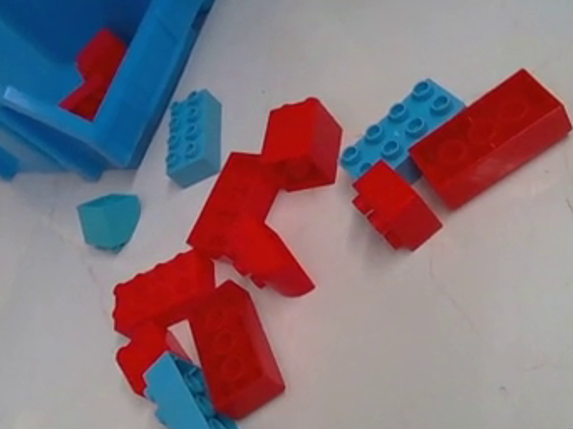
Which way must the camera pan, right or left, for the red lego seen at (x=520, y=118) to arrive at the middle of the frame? right
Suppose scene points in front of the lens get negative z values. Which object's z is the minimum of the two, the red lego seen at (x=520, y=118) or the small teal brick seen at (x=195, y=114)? the small teal brick
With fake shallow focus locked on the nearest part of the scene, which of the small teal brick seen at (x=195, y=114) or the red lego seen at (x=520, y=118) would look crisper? the red lego
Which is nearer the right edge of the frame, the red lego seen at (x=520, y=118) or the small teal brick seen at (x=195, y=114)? the red lego
